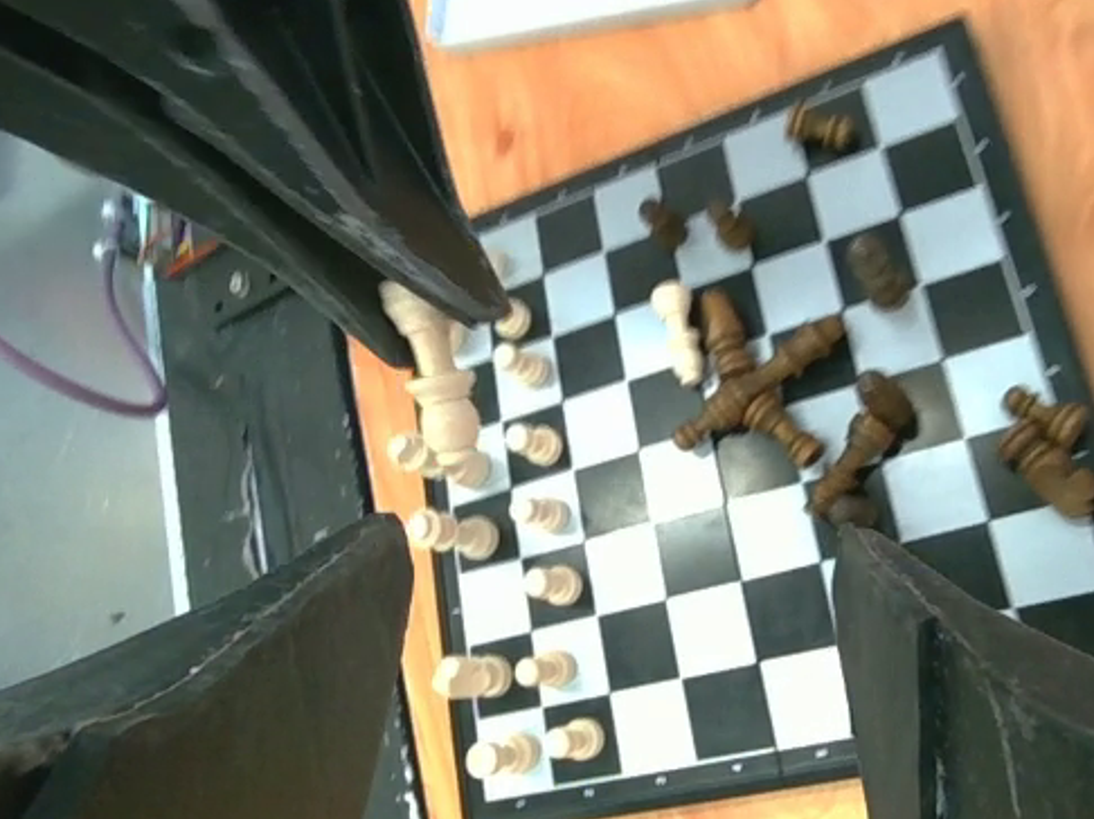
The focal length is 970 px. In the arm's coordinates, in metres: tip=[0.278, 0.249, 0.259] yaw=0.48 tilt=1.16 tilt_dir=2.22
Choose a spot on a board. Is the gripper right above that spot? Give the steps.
Board: pixel (793, 633)
Going straight down, the gripper lands at: (875, 620)
Error right in the image ~ -0.028 m
Error up in the image ~ -0.004 m
Image right, in the arm's axes = (cos(yaw), sin(yaw)) = (cos(0.48), sin(0.48)) = (0.887, 0.462)
Image up, in the arm's axes = (-sin(yaw), cos(yaw)) = (-0.462, 0.887)
Move = error right * image right + error up * image up = -0.028 * (0.887, 0.462) + (-0.004) * (-0.462, 0.887) = (-0.023, -0.016) m
Target = tip + move = (0.278, 0.249) + (-0.023, -0.016) = (0.255, 0.233) m
Length of the move = sqrt((-0.023)**2 + (-0.016)**2) = 0.028 m
Lined up (within 0.02 m)? 0.028 >= 0.02, so no
